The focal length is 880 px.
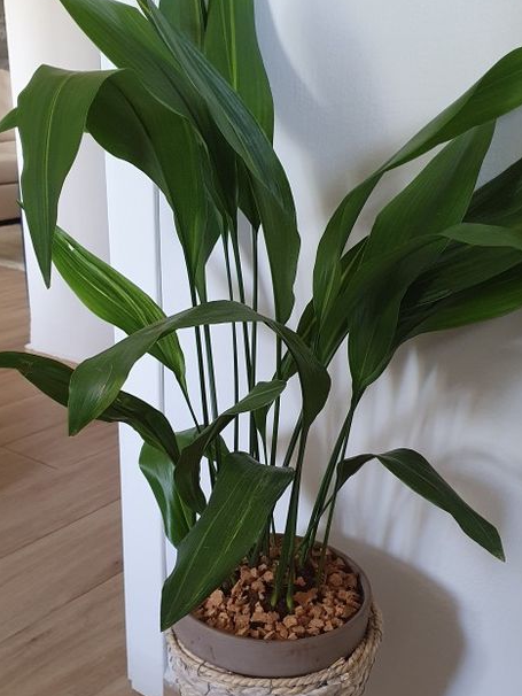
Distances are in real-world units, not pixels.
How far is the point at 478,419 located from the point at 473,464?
58 millimetres

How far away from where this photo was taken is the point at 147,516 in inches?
55.3

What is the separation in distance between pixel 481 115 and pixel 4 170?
183 inches

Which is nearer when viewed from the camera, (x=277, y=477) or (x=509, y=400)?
(x=277, y=477)

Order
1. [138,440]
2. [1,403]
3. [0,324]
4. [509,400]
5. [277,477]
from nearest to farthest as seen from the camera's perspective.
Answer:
1. [277,477]
2. [509,400]
3. [138,440]
4. [1,403]
5. [0,324]

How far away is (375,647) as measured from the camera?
102cm

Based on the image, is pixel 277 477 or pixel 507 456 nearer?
pixel 277 477

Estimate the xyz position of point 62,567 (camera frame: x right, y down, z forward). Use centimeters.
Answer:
(-43, 48, 189)

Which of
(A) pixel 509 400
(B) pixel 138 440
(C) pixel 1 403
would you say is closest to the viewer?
(A) pixel 509 400

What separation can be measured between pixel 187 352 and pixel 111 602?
0.74m

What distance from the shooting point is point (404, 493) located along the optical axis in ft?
3.73

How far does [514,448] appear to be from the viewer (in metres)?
1.02

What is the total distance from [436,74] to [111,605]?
125 centimetres

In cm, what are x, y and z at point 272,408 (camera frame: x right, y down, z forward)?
(2, 8, 122)

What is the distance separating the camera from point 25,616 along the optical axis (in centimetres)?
173

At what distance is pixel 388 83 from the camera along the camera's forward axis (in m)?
1.01

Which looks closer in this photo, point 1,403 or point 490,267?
point 490,267

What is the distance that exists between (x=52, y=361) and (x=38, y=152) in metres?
0.35

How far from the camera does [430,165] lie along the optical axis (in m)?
0.88

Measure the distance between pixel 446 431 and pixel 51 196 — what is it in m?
0.62

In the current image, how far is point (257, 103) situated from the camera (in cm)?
98

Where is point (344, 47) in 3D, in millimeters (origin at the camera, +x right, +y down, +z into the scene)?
(97, -346, 1036)

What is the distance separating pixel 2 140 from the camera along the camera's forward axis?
5501mm
